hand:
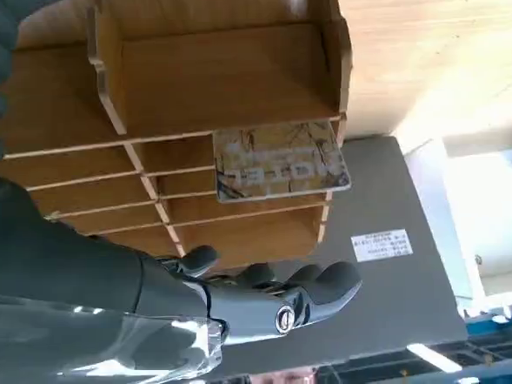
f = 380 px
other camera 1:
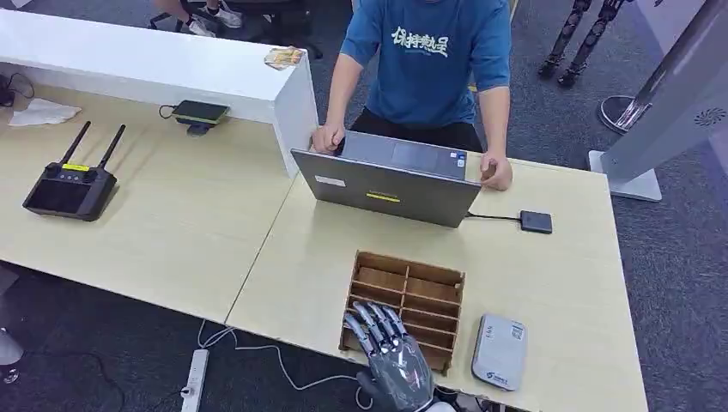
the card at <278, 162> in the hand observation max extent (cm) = 5.2
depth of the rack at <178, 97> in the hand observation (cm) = 16.5
